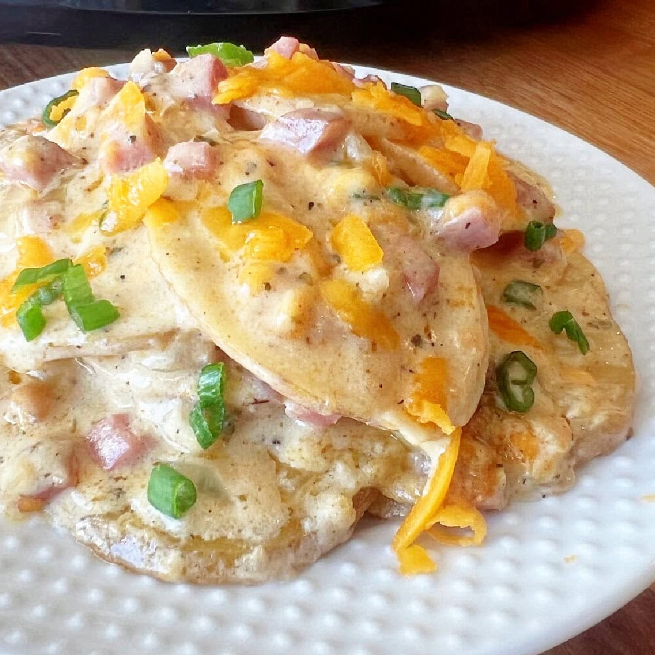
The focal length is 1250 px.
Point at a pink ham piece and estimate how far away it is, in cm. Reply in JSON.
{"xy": [308, 131], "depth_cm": 26.1}
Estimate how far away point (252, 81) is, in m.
0.276
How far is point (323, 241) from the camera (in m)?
0.251
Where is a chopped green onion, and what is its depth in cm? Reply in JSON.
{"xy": [209, 405], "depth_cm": 24.6}
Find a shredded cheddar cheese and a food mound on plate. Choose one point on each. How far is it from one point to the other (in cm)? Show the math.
Shredded cheddar cheese: at (425, 511), depth ~ 24.1 cm
Food mound on plate: at (254, 319), depth ~ 23.9 cm
Difference in the image plane ~ 5.0 cm
Depth difference = 24.1 - 23.9 = 0.2 cm
Straight-line distance = sqrt(difference in the image plane**2 + depth difference**2) = sqrt(5.0**2 + 0.2**2) = 5.0 cm
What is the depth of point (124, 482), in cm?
24.8
